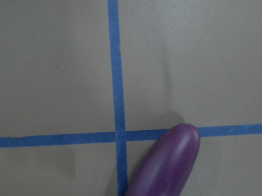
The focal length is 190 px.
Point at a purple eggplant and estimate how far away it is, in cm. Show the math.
Position in the image: (168, 167)
Opposite edges: (145, 154), (189, 174)
Apparent size = sqrt((189 - 145)**2 + (174 - 154)**2) = 48 px
Real size ~ 3.9 cm
Depth = focal length * real size / apparent size = 190 * 3.9 / 48 = 15.4 cm
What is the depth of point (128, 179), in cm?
18.1
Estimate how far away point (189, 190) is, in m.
0.184
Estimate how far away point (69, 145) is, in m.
0.180
